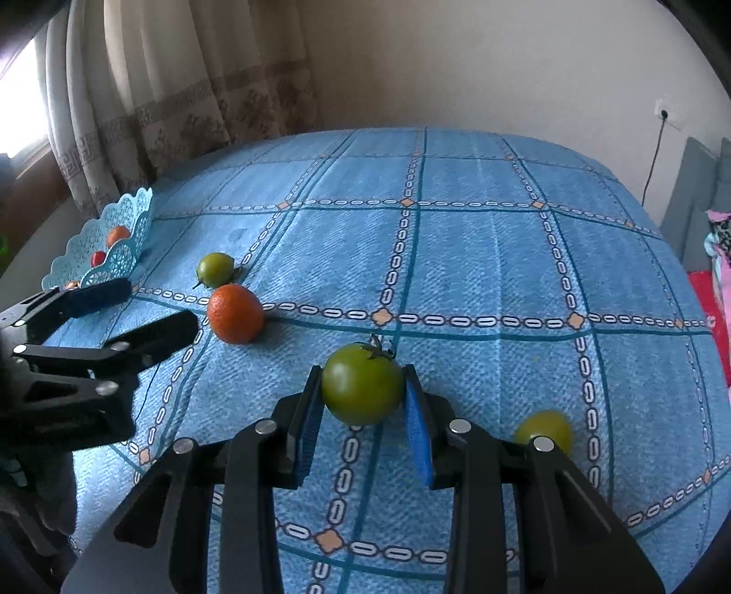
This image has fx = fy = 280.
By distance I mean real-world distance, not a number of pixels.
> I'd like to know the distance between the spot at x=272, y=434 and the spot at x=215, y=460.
They're about 19 mm apart.
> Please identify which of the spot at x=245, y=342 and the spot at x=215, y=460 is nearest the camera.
Going with the spot at x=215, y=460.
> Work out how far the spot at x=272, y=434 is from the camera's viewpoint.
Approximately 70 mm.
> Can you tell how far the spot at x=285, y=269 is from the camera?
Maybe 211 mm.
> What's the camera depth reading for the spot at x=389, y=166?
305 mm.
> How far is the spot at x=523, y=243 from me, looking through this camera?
Estimated at 192 mm.
